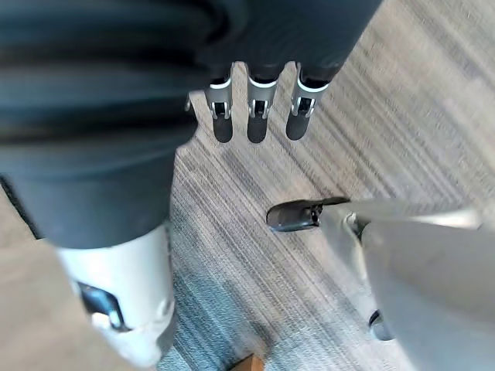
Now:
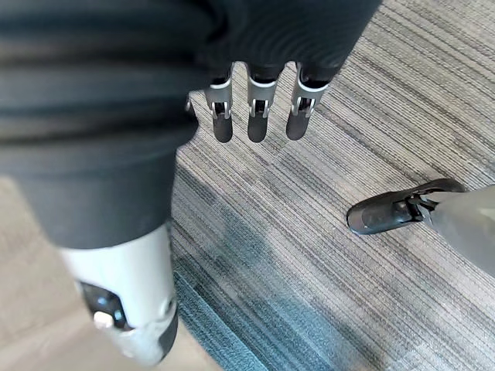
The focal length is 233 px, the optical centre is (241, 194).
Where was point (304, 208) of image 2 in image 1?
[234, 200]
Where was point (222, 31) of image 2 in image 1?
on the gripper
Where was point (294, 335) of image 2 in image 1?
[202, 313]
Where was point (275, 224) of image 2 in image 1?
[206, 211]
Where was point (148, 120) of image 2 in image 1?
on the gripper
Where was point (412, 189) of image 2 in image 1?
[319, 200]
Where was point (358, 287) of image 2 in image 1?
[265, 275]
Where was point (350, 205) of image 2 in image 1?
[272, 205]
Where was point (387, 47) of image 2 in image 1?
hidden
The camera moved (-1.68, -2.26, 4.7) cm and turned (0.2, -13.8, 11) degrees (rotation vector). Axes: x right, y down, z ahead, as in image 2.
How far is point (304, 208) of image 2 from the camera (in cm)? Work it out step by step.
In image 1: (234, 200)
Lens distortion: small
Corrected for the turn = (234, 200) rotated by (-0.2, 13.8, -11) degrees = (292, 197)
Disparity in x = 292 - 304 = -12 px
Pixels from centre = 292 - 241 = 51 px
Depth = (focal length * move right - pixels from centre * move ahead) / disparity = (233 * (-1.68) - 51 * 4.7) / (-12) = (-391.44 - 239.7) / (-12) = -631.14 / (-12) = 52.6 cm
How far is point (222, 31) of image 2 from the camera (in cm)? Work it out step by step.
In image 1: it moves with the camera, so can't triangulate
Depth ≈ 5.7 cm
